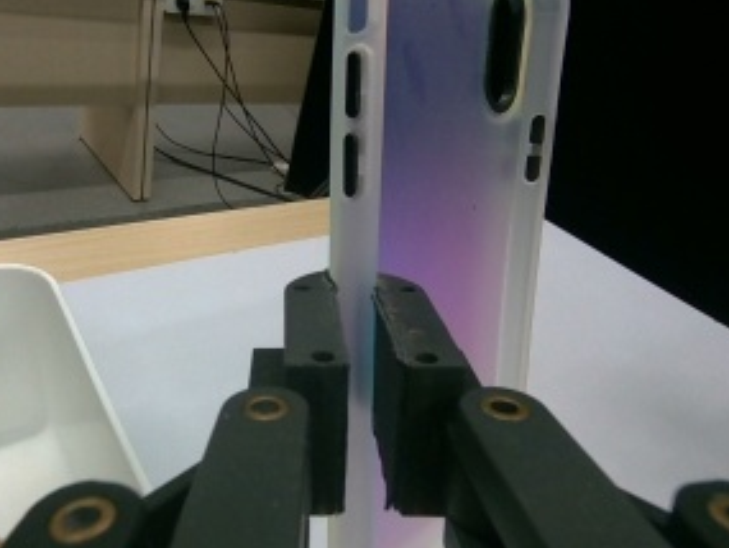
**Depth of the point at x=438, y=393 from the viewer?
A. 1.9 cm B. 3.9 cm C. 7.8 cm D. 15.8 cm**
C

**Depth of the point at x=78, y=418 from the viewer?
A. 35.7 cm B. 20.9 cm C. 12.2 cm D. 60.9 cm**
B

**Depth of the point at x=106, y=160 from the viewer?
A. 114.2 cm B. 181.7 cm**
B

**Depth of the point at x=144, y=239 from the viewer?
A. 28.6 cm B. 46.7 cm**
B

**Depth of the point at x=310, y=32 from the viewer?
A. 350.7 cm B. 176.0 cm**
B

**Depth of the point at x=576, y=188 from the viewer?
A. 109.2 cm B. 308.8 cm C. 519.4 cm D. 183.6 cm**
A

